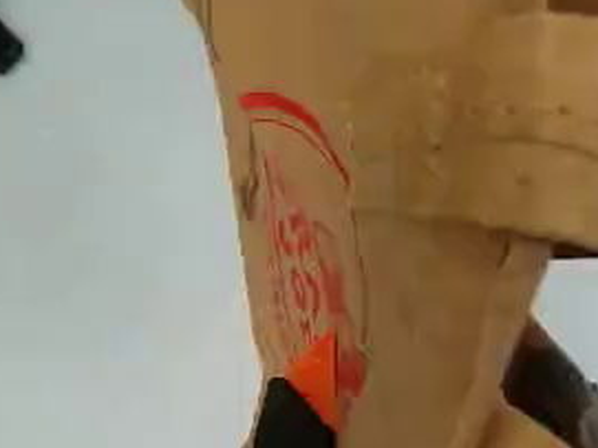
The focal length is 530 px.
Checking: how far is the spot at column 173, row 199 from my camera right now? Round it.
83 cm
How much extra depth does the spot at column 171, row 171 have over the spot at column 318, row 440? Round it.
70 cm
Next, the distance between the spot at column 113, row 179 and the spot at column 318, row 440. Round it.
78 cm
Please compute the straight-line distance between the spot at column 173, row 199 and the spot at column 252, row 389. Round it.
31 cm
